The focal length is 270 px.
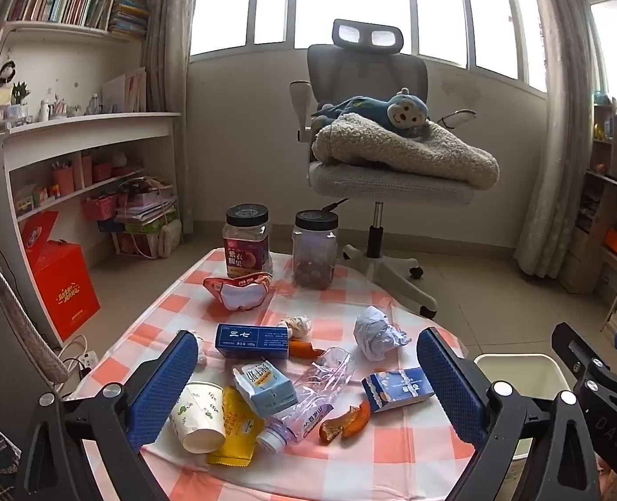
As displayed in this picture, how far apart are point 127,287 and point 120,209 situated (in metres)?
0.424

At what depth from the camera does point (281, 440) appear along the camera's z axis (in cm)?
25.1

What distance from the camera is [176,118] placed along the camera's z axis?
1224 millimetres

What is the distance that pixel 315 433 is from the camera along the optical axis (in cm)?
29.2

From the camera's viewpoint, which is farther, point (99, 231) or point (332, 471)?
point (99, 231)

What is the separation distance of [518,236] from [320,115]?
1406 mm

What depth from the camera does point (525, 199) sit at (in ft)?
4.058

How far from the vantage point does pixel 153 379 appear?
73mm

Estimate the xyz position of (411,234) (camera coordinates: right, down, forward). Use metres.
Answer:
(0.579, -0.091, 1.454)

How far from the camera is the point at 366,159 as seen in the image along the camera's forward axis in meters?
0.650

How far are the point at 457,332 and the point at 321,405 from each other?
76.8cm

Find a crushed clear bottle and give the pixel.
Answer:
(313, 391)

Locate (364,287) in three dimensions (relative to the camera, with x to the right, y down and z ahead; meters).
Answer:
(0.129, 0.086, 0.619)

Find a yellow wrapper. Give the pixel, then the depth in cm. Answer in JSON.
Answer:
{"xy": [236, 435], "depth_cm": 27.6}

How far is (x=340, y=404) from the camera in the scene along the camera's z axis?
1.105 feet

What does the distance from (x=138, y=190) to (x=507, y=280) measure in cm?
197.7

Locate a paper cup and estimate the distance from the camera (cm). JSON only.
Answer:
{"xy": [196, 417], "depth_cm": 24.4}

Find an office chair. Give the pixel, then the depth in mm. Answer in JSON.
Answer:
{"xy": [394, 183], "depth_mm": 625}

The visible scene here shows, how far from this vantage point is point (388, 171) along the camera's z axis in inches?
25.58

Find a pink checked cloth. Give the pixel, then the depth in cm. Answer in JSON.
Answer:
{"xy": [357, 464], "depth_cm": 24.8}

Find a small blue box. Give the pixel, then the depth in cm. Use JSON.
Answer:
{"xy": [397, 389], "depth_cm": 33.0}

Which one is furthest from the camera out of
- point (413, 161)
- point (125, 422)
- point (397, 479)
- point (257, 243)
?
point (413, 161)

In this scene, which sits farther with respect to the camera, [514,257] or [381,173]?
[514,257]
